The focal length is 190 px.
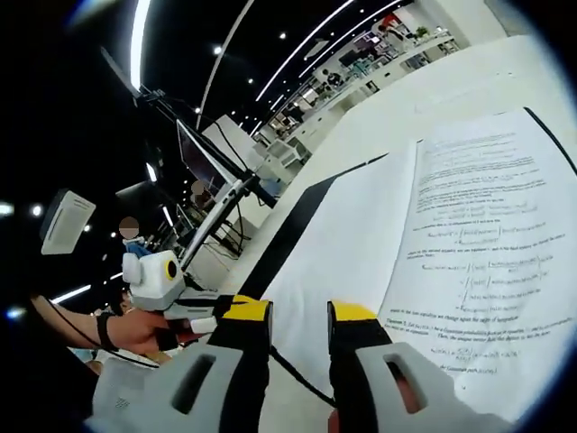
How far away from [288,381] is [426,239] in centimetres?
16.6

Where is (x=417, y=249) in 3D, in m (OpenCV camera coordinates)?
(0.092, 0.022, 0.123)

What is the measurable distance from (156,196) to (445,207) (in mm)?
1818

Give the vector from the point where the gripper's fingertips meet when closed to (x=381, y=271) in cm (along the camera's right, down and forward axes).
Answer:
(6.5, -2.2, 1.3)

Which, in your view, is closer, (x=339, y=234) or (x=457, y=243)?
(x=457, y=243)

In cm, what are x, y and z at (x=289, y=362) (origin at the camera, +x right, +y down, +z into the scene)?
(-0.6, 12.6, 13.6)

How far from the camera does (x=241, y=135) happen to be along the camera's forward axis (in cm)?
421.6

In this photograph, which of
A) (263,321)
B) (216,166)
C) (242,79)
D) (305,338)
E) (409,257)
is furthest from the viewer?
(242,79)

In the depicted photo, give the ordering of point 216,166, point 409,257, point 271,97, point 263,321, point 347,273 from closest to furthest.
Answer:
point 263,321 → point 409,257 → point 347,273 → point 216,166 → point 271,97

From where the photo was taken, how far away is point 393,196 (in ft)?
0.619

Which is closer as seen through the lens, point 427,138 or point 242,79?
point 427,138

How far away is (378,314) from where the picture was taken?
113 mm

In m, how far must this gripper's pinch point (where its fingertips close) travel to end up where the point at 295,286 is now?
0.095

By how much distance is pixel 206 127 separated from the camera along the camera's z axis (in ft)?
13.366

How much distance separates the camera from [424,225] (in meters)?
0.131

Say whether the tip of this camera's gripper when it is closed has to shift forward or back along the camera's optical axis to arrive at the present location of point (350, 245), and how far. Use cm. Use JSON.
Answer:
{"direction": "forward", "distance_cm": 6.9}

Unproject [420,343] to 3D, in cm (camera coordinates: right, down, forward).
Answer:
(7.1, 7.0, 7.5)

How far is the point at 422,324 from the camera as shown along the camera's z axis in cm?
8.3

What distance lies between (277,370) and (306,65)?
20.870 ft

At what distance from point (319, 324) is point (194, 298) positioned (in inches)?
6.98

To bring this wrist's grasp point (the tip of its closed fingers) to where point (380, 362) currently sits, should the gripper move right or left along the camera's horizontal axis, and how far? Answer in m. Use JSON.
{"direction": "right", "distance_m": 0.027}

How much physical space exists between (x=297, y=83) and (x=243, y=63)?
2.084 metres

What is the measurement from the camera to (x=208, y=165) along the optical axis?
17.74 inches

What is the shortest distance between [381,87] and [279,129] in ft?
12.028

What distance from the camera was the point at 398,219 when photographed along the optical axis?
16.1 centimetres

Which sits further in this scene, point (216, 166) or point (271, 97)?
point (271, 97)

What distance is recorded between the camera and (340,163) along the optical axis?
0.408 m
